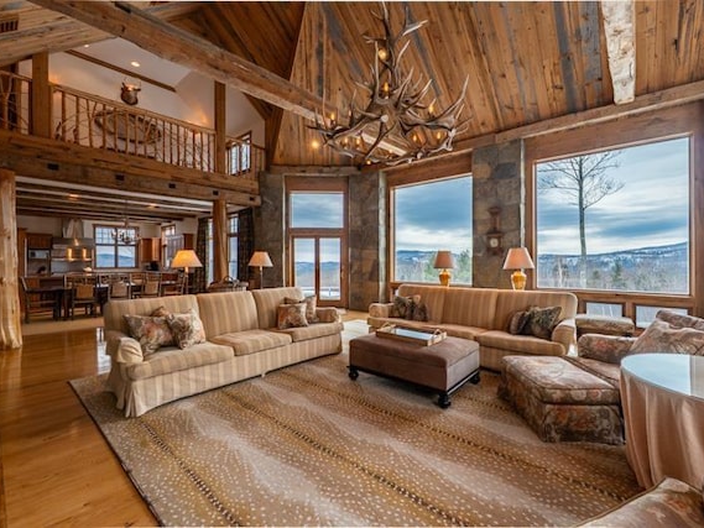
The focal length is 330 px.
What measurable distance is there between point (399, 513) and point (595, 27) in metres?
5.94

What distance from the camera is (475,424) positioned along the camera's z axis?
2.63 metres

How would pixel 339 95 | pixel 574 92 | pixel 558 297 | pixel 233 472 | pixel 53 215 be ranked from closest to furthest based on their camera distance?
pixel 233 472, pixel 558 297, pixel 574 92, pixel 339 95, pixel 53 215

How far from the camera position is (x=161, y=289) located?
8.46 meters

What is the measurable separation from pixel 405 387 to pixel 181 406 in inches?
82.9

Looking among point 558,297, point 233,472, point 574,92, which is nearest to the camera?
point 233,472

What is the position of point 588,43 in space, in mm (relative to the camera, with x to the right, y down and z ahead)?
(3277, -3049, 4562)

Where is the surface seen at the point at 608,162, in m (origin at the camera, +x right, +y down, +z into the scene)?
(4.09, -1.62, 5.25)

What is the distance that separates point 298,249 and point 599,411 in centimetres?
715

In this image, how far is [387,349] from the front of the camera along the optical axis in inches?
129

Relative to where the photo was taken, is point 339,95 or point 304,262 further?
point 304,262

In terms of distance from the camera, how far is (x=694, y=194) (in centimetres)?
451

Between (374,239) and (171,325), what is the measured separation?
5.36m

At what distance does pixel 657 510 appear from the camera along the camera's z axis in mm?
1137

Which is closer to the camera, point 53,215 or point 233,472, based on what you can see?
point 233,472

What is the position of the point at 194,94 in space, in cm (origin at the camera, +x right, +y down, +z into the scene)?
(-446, -482, 960)

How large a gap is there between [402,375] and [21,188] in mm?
8352

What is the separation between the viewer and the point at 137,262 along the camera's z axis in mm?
13345

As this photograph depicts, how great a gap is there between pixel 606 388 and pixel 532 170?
4713mm

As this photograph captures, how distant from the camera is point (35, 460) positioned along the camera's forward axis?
7.34ft

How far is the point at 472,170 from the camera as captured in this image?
6.58 metres

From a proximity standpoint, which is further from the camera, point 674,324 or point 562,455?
point 674,324

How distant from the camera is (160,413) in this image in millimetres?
2870
